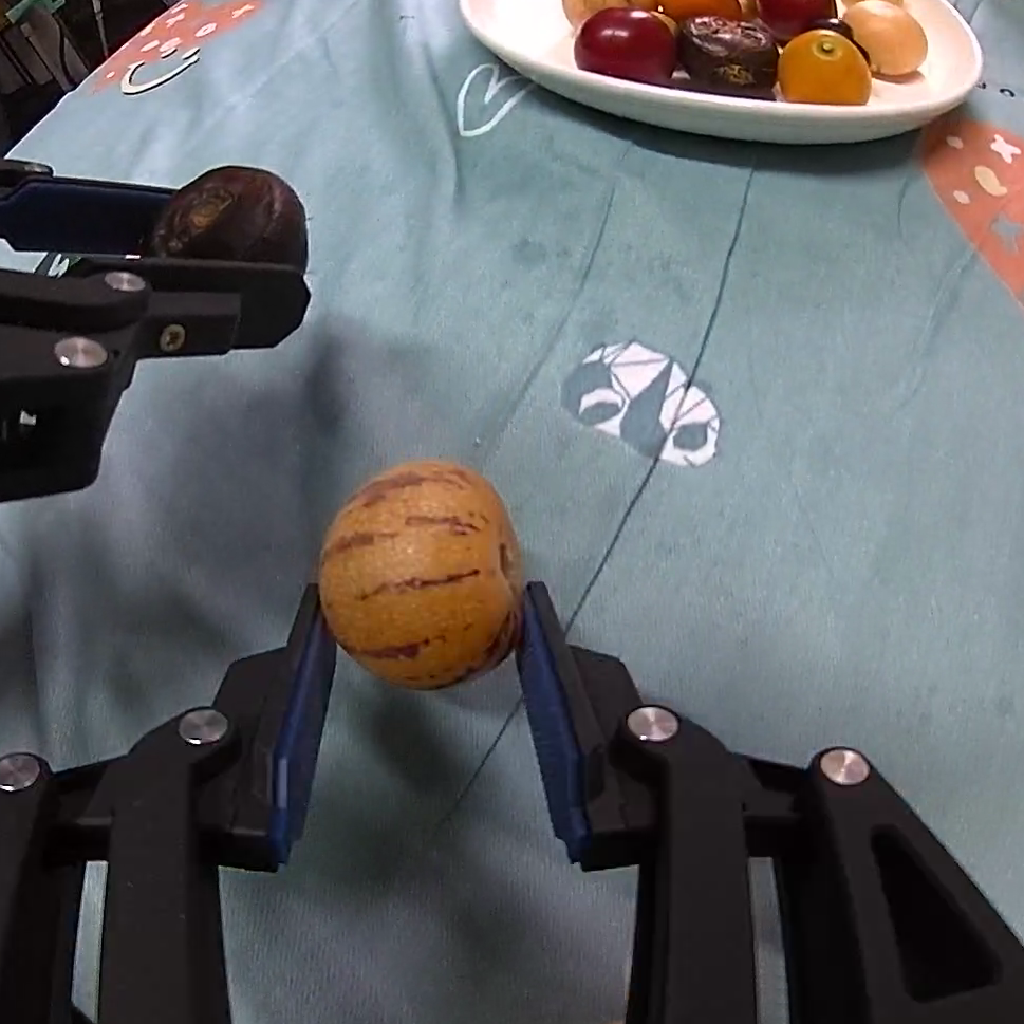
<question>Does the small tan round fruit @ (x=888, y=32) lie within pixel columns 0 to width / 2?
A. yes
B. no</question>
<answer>B</answer>
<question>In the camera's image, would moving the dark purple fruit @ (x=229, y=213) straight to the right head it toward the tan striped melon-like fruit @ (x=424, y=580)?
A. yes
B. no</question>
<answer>A</answer>
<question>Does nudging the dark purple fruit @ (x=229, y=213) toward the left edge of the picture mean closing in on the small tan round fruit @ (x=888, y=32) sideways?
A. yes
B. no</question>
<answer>B</answer>
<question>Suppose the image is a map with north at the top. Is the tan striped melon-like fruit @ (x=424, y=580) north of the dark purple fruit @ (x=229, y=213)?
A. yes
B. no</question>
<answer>B</answer>
